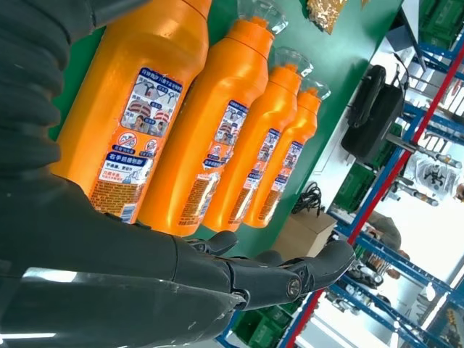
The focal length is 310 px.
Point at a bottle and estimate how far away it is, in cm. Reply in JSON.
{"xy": [299, 132], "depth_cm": 55.7}
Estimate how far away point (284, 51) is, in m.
0.456
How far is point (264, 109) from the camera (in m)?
0.445
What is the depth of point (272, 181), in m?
0.562
